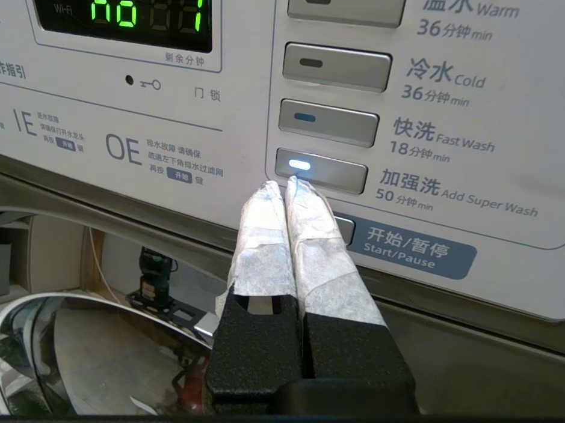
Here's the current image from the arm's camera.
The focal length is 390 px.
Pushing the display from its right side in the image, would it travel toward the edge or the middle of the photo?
The edge.
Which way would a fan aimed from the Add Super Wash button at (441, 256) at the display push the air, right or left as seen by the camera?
Left.
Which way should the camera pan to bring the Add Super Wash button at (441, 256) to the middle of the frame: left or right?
Right.
